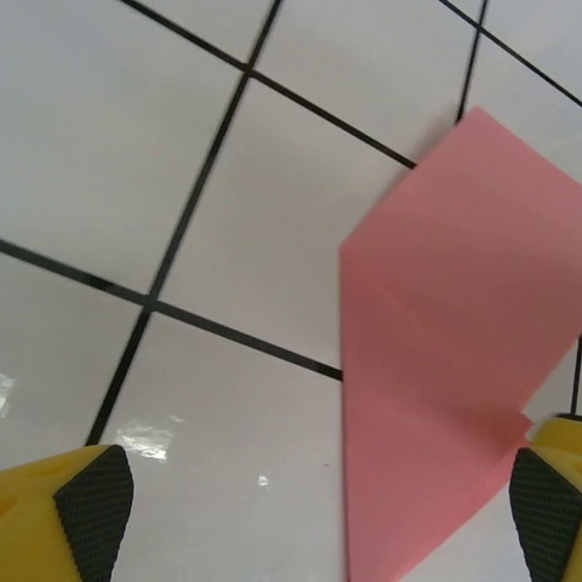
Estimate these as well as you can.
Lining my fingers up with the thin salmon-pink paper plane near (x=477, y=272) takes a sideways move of 7 cm to the right.
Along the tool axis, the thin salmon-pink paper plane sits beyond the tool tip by 13 cm.
